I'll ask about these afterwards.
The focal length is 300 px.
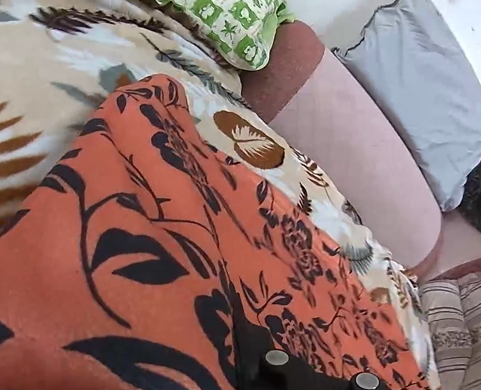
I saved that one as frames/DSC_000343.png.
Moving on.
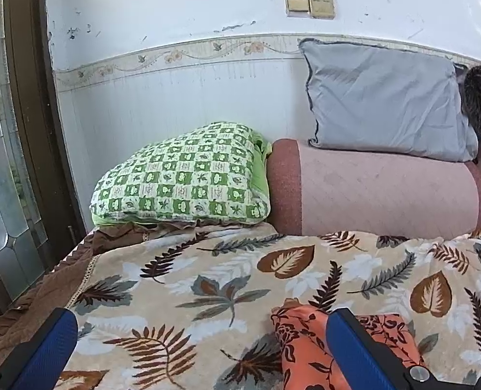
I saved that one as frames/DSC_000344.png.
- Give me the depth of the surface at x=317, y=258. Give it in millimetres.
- 698 mm
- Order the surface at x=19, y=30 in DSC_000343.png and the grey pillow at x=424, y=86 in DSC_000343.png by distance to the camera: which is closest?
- the surface at x=19, y=30 in DSC_000343.png
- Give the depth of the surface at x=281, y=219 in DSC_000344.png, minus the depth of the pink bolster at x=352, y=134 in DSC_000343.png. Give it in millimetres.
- 250 mm
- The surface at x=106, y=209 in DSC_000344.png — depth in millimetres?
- 782 mm
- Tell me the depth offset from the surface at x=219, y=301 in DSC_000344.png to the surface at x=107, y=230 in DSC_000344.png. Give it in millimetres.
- 146 mm
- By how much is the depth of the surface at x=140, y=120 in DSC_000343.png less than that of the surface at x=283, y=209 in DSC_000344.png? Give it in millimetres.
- 687 mm
